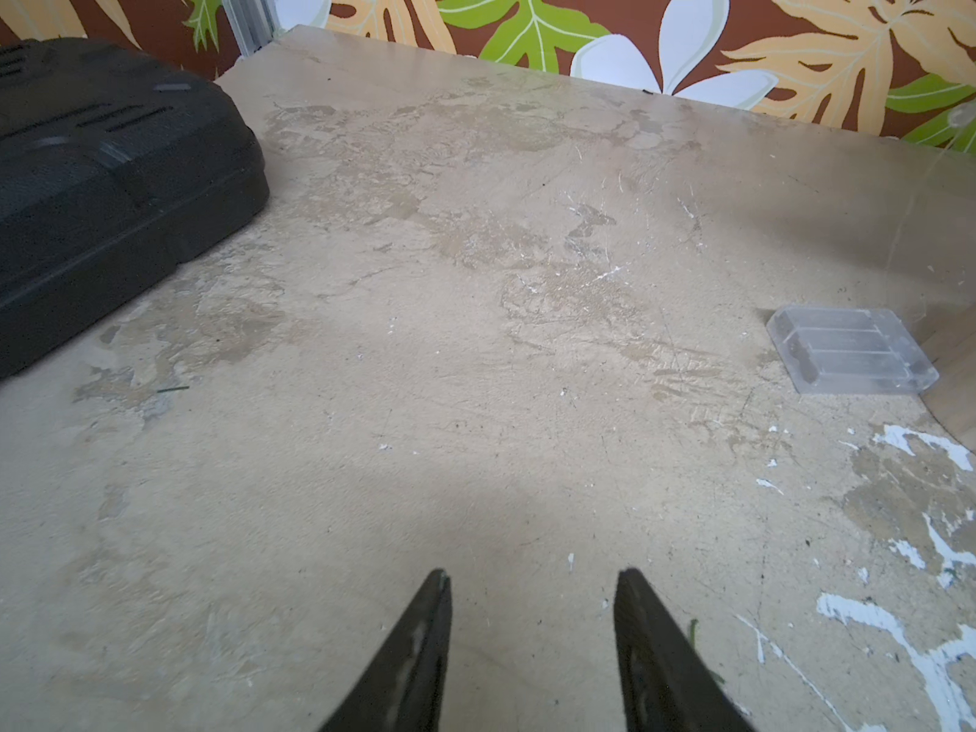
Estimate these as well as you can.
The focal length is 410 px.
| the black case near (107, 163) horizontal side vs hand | left |
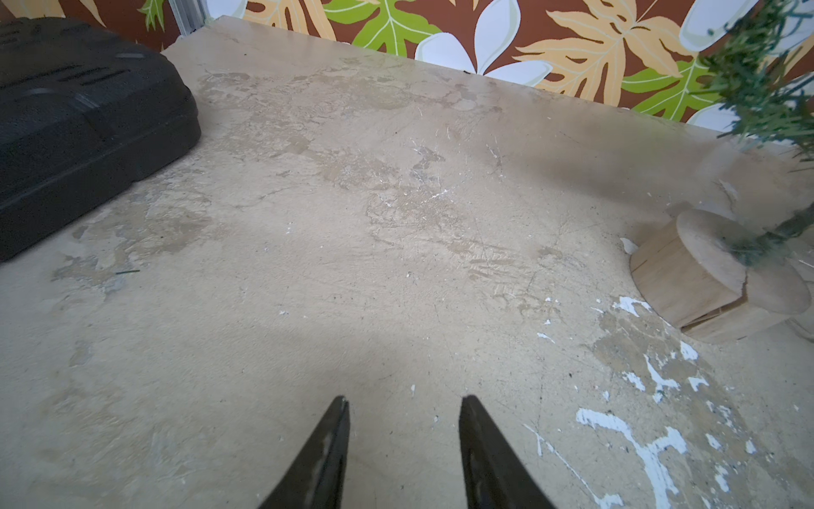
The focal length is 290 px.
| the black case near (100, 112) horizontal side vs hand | left |
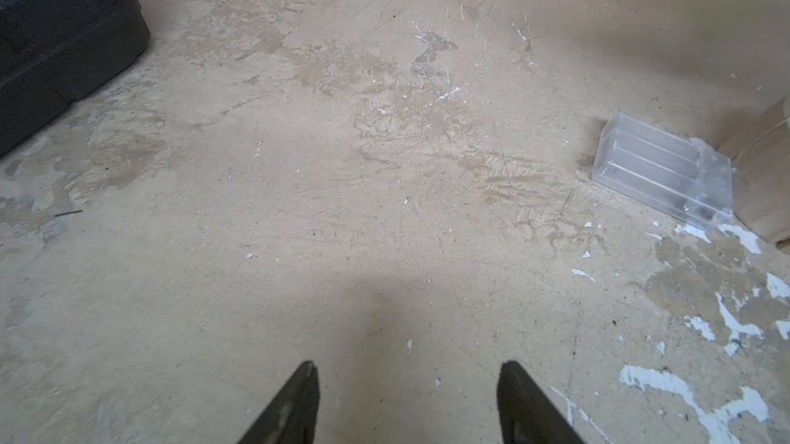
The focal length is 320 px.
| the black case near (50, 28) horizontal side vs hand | left |
